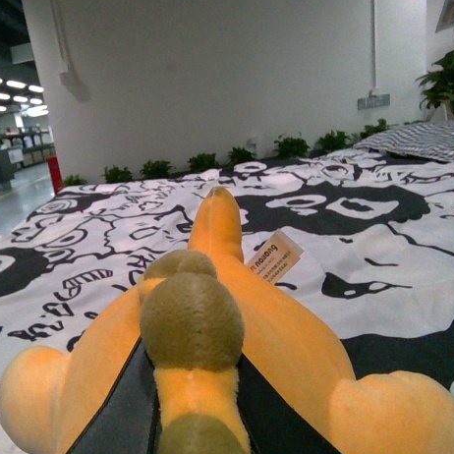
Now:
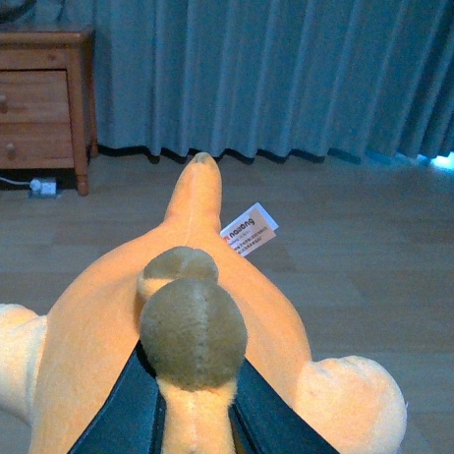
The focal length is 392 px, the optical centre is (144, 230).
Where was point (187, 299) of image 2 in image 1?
moved
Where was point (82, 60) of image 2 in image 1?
hidden
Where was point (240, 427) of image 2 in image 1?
on the gripper
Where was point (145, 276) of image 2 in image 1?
moved
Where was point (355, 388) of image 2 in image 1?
moved
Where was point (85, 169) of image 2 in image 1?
hidden
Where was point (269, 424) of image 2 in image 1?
on the gripper
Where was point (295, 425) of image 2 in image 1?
on the gripper
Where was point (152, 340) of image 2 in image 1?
on the gripper
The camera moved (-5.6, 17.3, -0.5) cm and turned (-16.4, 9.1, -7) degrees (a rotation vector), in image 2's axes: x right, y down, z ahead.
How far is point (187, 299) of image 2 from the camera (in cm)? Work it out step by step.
Same point in image 1: it moved, so can't triangulate
Depth by eye ~ 7.3 cm
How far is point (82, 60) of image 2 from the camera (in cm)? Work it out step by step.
Same point in image 1: hidden, so can't triangulate
Depth by eye ~ 120.1 cm
